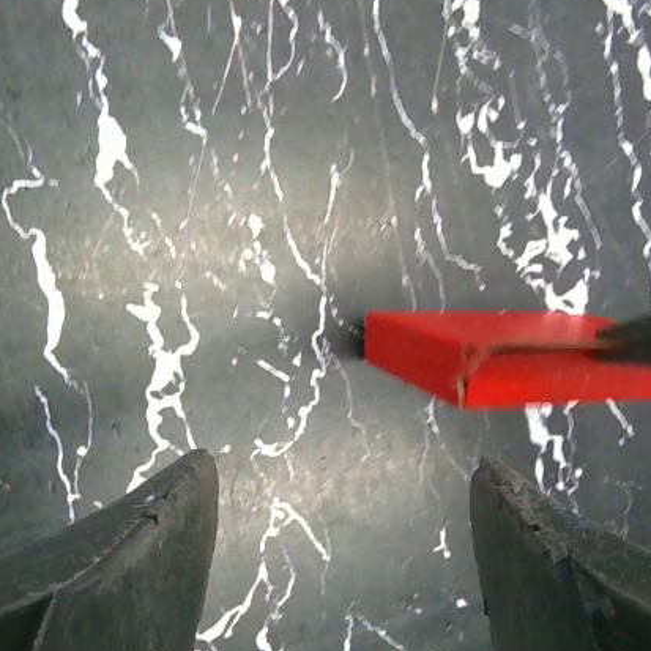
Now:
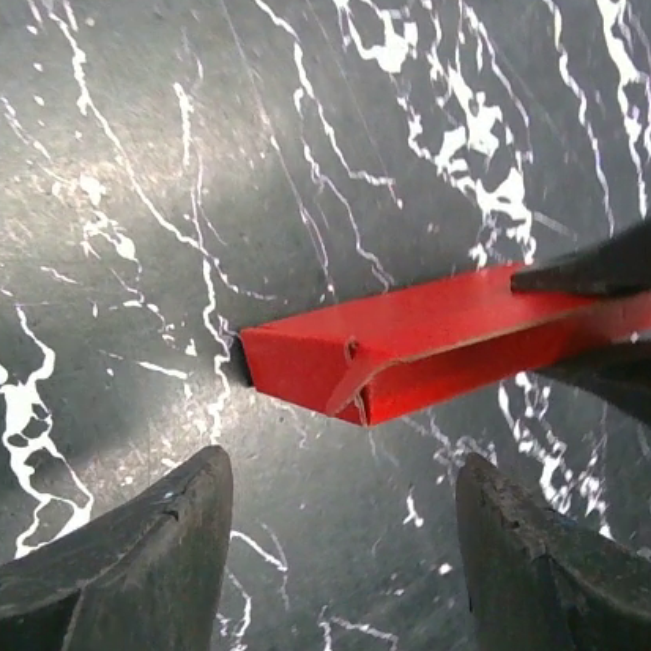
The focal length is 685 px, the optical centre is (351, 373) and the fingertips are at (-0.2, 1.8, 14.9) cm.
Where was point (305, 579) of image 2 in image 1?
[341, 572]
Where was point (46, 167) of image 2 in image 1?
[228, 204]
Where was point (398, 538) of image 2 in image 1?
[426, 563]
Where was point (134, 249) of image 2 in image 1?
[274, 276]
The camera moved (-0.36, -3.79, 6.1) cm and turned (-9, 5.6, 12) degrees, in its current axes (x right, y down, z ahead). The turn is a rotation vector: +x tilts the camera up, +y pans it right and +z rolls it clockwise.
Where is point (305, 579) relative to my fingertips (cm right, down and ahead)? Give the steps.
Match in image 1: (341, 572)
Lens distortion: small
Without the rotation = (341, 572) rotated by (9, -5.6, -12) degrees = (305, 465)
Disparity in y = 465 - 579 = -114 px
Pixels from centre = 465 - 373 = 92 px
Depth = (focal length * move down - pixels from centre * move ahead) / disparity = (685 * (-3.79) - 92 * 6.1) / (-114) = (-2596.15 - 561.2) / (-114) = -3157.35 / (-114) = 27.7 cm
Right of the camera = (x - centre x) * depth / focal length = (305 - 351) * 27.7 / 685 = -1.9 cm
Down from the camera = (y - centre y) * depth / focal length = (579 - 373) * 27.7 / 685 = 8.3 cm
From the fingertips = (right, down, depth) - fingertips = (-1.9, 8.3, 27.7) - (-0.2, 1.8, 14.9) = (-1.7, 6.5, 12.8) cm
Between the fingers? no
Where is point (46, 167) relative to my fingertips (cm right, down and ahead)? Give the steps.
Match in image 1: (228, 204)
Lens distortion: small
Without the rotation = (228, 204) rotated by (9, -5.6, -12) degrees = (102, 119)
Disparity in x = 102 - 46 = 56 px
Pixels from centre = 102 - 351 = -249 px
Depth = (focal length * move right - pixels from centre * move ahead) / disparity = (685 * (-0.36) - (-249) * 6.1) / 56 = (-246.6 - (-1518.9)) / 56 = 1272.3 / 56 = 22.7 cm
Right of the camera = (x - centre x) * depth / focal length = (46 - 351) * 22.7 / 685 = -10.1 cm
Down from the camera = (y - centre y) * depth / focal length = (167 - 373) * 22.7 / 685 = -6.8 cm
From the fingertips = (right, down, depth) - fingertips = (-10.1, -6.8, 22.7) - (-0.2, 1.8, 14.9) = (-9.9, -8.6, 7.8) cm
Between the fingers? no
